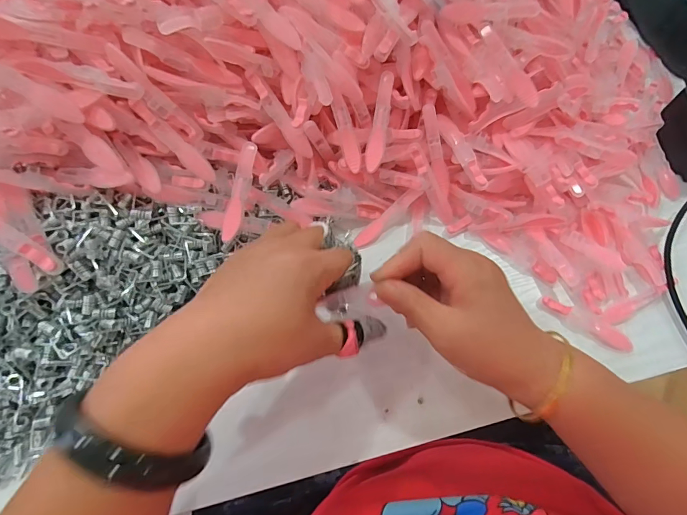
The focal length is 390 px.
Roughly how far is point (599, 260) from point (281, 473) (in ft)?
0.994

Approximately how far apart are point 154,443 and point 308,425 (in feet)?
0.416

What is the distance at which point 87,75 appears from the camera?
288mm

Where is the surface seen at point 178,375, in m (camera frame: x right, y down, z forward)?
(-0.076, 0.055, 0.193)

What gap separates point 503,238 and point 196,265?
0.847 feet

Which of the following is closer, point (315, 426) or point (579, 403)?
point (579, 403)

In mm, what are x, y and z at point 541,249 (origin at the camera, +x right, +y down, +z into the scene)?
(170, -6, 316)

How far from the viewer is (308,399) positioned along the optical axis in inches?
11.82

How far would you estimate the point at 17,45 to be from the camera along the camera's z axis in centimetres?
30.1

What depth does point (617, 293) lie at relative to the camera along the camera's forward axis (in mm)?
306

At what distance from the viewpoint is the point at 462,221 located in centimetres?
34.1

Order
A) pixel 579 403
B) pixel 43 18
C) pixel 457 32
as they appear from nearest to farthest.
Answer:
pixel 579 403
pixel 43 18
pixel 457 32

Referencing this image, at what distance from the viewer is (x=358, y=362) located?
0.996 feet

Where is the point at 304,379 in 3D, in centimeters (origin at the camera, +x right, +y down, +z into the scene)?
(-2.8, 9.4, 30.5)

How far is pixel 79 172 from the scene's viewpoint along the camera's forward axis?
0.305 m

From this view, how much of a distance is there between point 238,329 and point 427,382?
0.161 metres

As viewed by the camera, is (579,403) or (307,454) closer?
(579,403)

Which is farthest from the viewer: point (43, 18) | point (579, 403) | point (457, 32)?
point (457, 32)

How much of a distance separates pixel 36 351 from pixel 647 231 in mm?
490

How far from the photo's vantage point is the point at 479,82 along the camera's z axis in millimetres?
309

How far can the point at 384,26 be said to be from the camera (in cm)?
29.3

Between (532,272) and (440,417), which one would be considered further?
(532,272)

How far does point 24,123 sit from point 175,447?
0.243 meters
